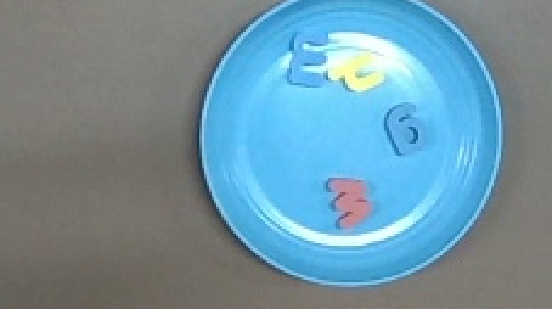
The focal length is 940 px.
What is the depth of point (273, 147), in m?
0.63
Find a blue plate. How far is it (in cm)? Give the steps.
Position in the image: (351, 110)
Endpoints: (200, 137), (502, 137)
Apparent span = 502 − 200 = 302 px
Actual span ≈ 19.8 cm
Distance = focal length × actual span ÷ apparent span = 940 × 19.8 ÷ 302 = 61.6 cm
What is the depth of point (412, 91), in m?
0.63
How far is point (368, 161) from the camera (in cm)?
63.3
